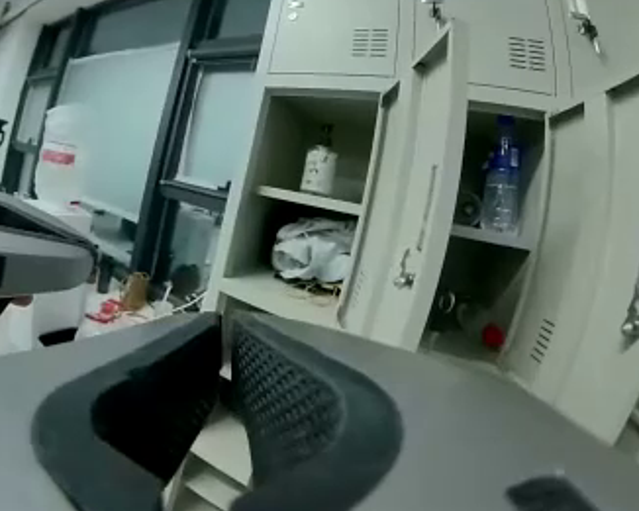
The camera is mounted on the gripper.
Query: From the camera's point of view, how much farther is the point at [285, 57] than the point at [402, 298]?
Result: Just about 0.6 feet.
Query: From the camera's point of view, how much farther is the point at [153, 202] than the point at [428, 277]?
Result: Just about 4.0 feet.
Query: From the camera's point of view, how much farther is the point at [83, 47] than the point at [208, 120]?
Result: Just about 0.9 feet.
